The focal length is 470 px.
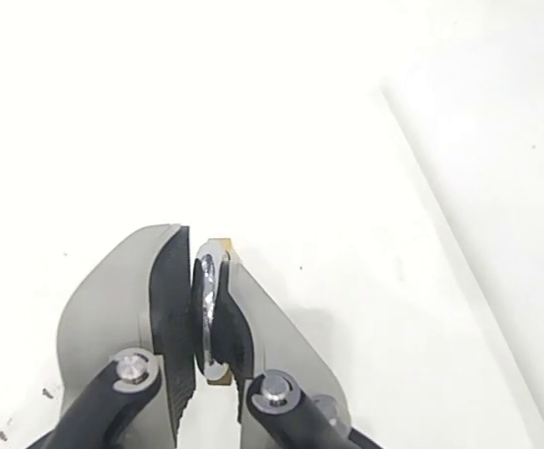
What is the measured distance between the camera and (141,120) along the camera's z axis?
0.191 m

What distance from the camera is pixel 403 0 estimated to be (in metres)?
0.204

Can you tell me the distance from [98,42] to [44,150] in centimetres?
5.1

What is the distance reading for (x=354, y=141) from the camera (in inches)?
7.52

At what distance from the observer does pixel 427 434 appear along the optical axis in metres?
0.168

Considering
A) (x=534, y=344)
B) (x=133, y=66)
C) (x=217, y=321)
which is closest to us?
(x=217, y=321)

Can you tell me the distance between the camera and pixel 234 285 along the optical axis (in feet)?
0.364

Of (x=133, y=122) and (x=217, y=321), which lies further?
(x=133, y=122)

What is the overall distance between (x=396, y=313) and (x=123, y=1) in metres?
0.170

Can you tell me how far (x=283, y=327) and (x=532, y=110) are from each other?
0.484 ft

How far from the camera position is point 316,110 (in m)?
0.193

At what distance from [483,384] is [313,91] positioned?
0.127 metres

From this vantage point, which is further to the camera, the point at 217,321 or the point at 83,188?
the point at 83,188

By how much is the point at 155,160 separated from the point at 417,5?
0.400ft

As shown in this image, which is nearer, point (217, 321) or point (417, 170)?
point (217, 321)

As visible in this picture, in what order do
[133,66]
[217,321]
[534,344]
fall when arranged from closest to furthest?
[217,321] → [534,344] → [133,66]

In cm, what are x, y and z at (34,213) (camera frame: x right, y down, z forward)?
(-9.6, -0.5, 18.2)

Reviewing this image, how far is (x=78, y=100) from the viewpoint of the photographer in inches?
7.57

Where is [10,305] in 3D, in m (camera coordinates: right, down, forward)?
(-0.104, 0.032, 0.174)

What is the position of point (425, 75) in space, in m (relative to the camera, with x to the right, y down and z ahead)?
(0.059, -0.058, 0.197)

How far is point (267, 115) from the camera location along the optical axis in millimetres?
193

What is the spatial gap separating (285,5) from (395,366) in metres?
0.150

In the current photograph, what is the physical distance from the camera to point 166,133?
0.624 feet
